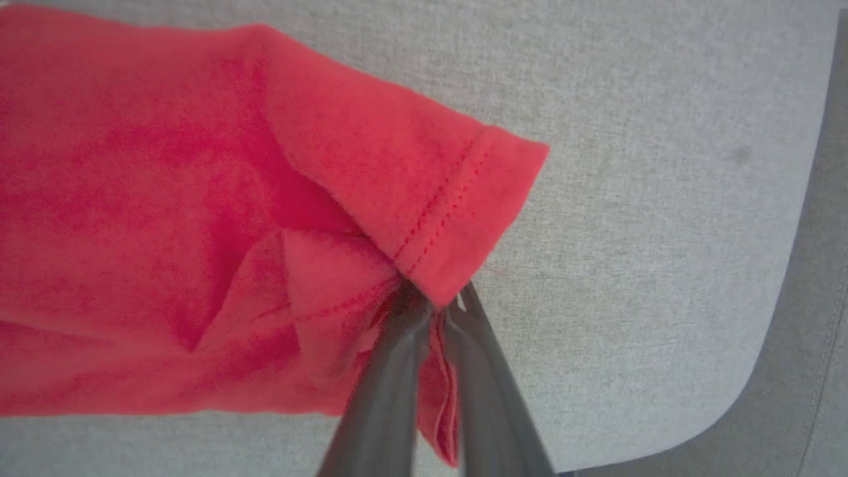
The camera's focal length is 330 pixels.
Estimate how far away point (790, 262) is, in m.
0.172
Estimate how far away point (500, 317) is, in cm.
13.3
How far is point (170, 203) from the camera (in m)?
0.098
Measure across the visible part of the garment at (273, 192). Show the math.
Actual span ≈ 13.0 cm
Opposite edges: (273, 30), (273, 411)
Span in pixels = 411 − 30 = 381 px
